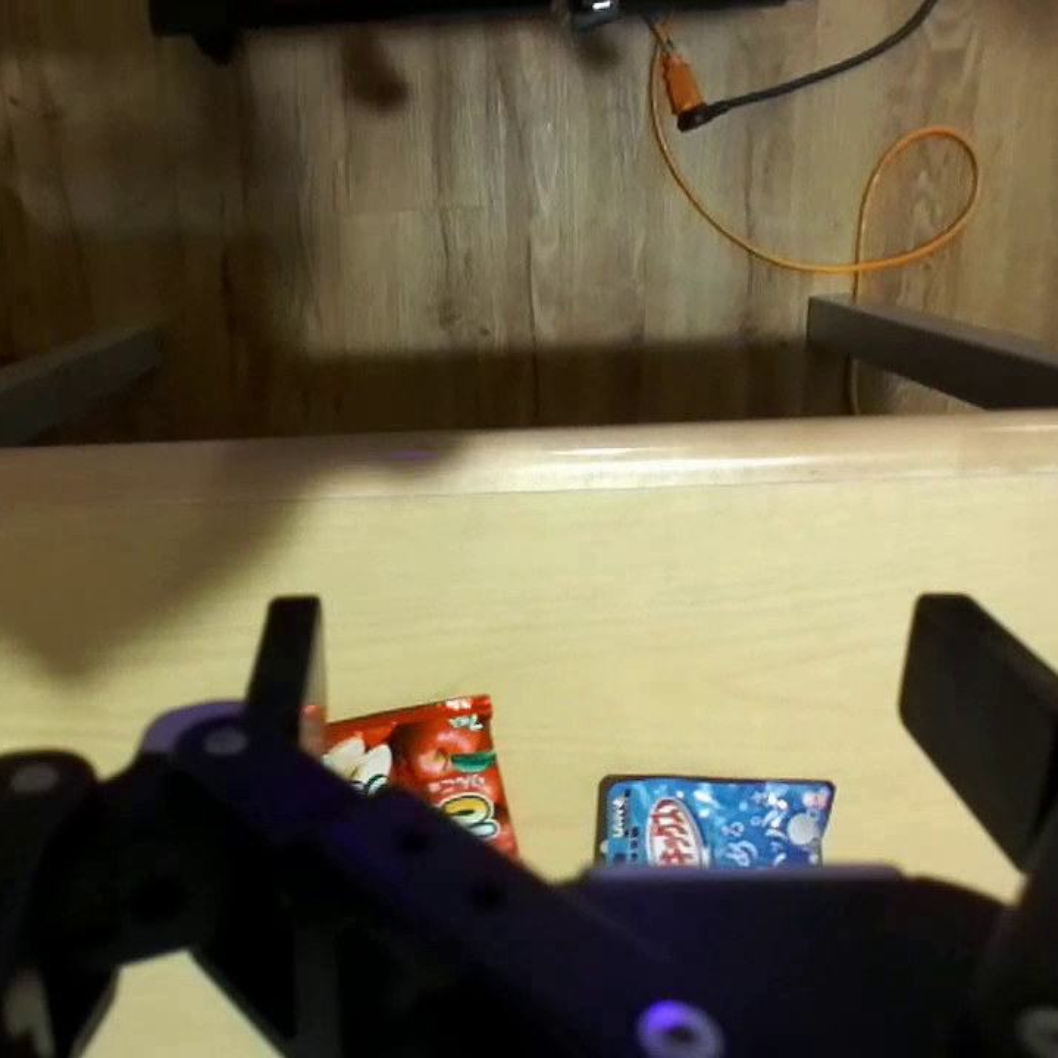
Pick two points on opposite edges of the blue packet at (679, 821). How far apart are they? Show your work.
Actual span ~ 11.8 cm
Edge pixels: (599, 819), (825, 826)
Apparent span = sqrt((825 - 599)**2 + (826 - 819)**2) = 226 px
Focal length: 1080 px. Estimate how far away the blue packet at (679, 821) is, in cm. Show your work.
Depth = focal length * actual span / apparent span = 1080 * 11.8 / 226 = 56.4 cm
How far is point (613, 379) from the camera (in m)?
1.24
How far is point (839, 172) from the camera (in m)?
1.17
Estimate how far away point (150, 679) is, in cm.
55.2
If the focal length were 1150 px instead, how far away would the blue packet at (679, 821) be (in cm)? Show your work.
Depth = focal length * actual span / apparent span = 1150 * 11.8 / 226 = 60.0 cm
